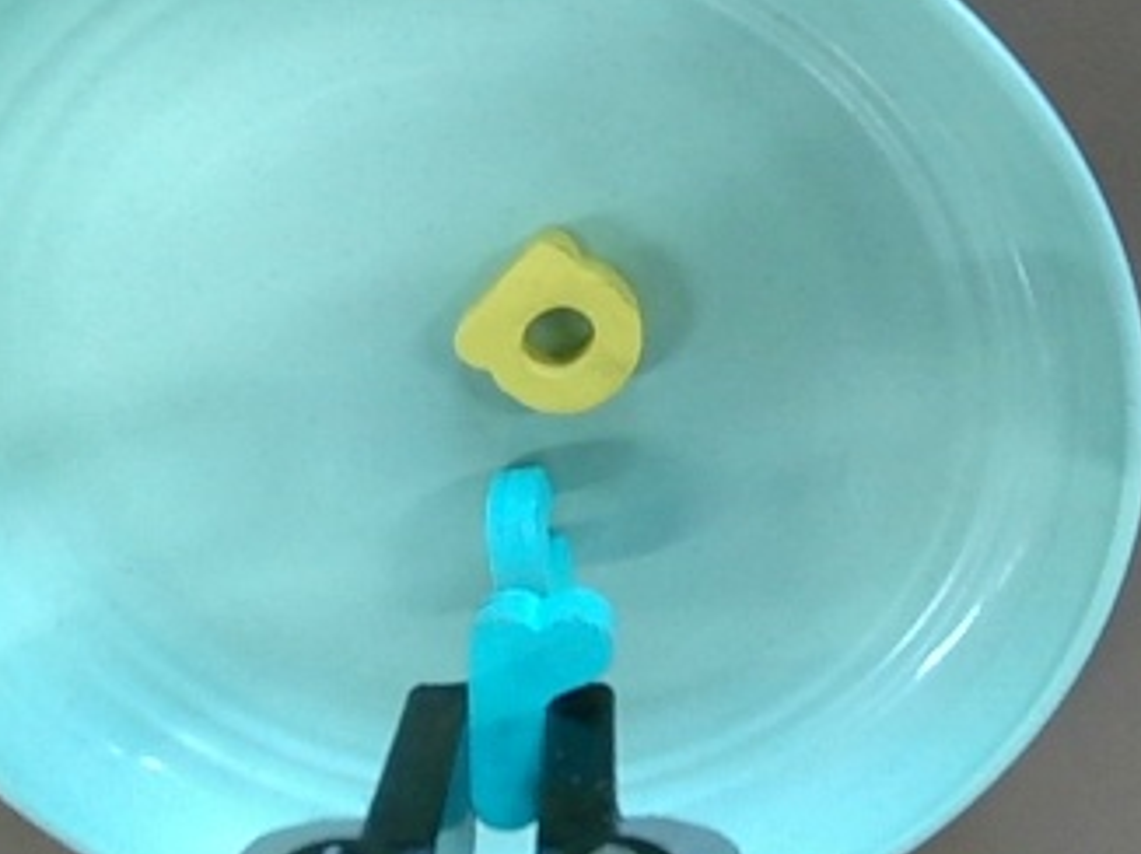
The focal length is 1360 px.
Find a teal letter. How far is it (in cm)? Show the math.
Location: (523, 628)
Edge pixels: (469, 645), (612, 656)
Apparent span = sqrt((612 - 469)^2 + (656 - 645)^2) = 143 px
Actual span ≈ 1.7 cm
Depth = focal length * actual span / apparent span = 1360 * 1.7 / 143 = 16.2 cm
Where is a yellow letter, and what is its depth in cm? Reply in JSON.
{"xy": [558, 330], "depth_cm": 20.7}
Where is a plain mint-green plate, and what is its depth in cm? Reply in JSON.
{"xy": [89, 96], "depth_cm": 19.1}
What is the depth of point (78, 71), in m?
0.188
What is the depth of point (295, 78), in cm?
19.3
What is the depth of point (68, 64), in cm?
18.7
